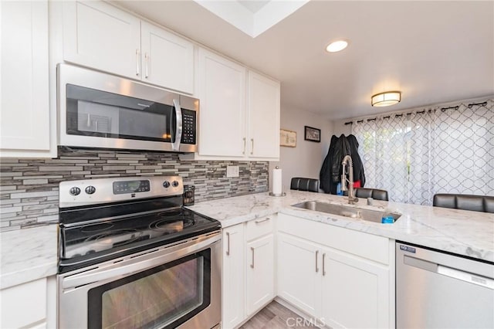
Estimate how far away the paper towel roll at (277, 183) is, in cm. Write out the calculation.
Endpoints: (277, 167), (277, 196)
Physical size ≈ 31.5 cm
Apparent size = 196 − 167 = 29 px
Focal length ≈ 200 px
Depth = focal length × physical size / apparent size = 200 × 31.5 / 29 = 217.2 cm
